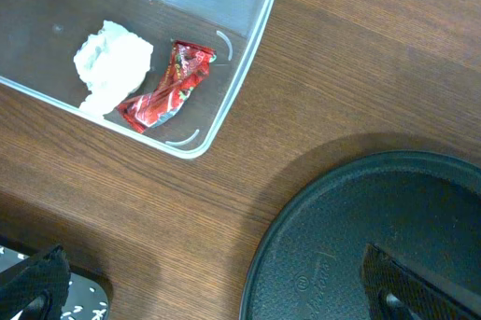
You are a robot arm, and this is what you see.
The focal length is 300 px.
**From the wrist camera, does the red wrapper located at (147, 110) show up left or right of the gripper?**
For the red wrapper located at (147, 110), it's left.

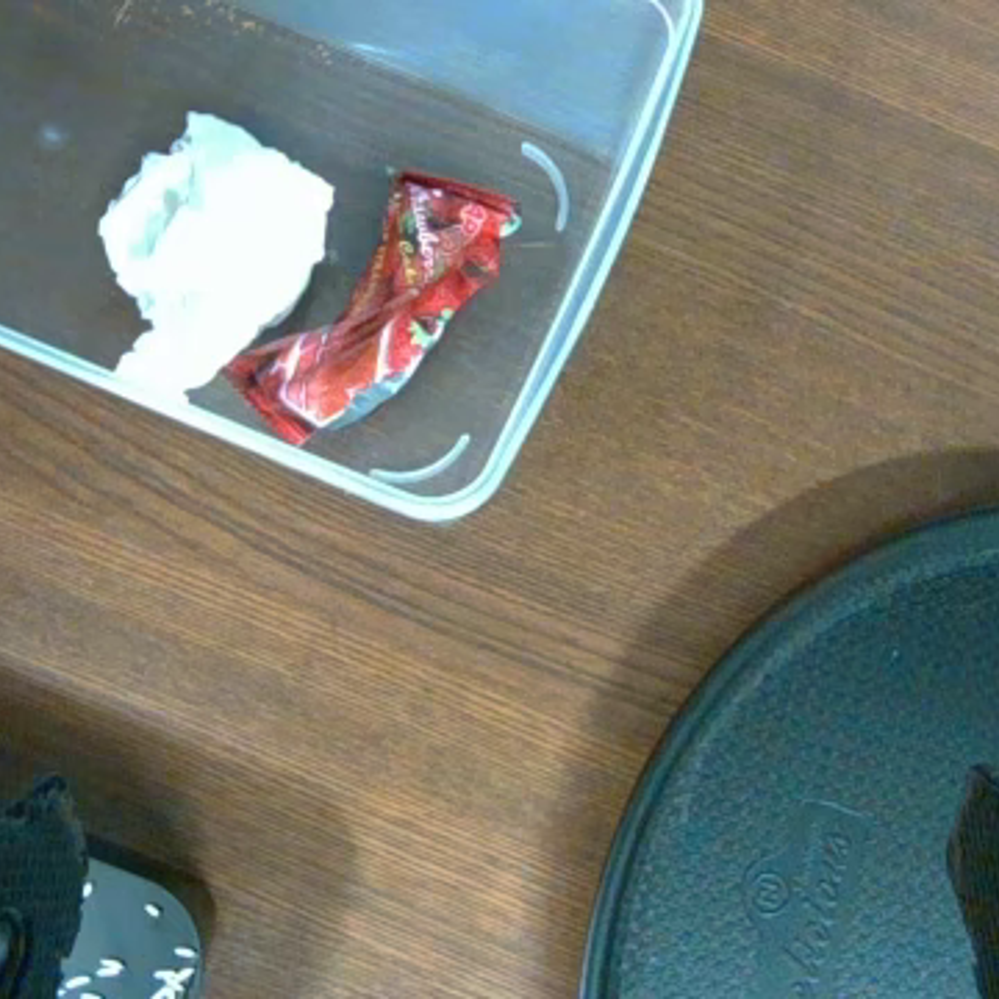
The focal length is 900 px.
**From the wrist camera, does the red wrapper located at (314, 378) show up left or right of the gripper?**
For the red wrapper located at (314, 378), it's left.

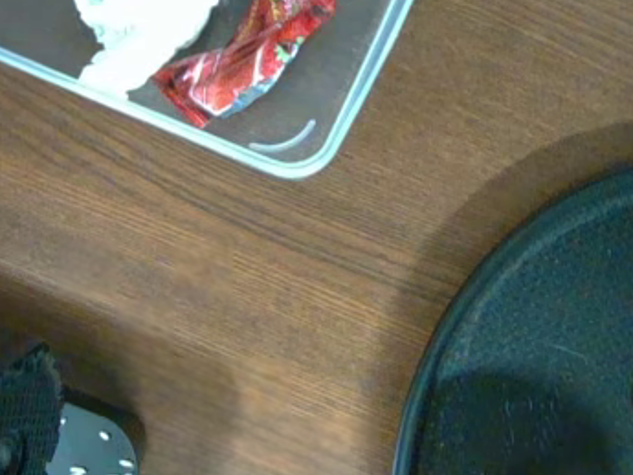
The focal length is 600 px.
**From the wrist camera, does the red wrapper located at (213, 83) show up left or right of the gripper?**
For the red wrapper located at (213, 83), it's left.

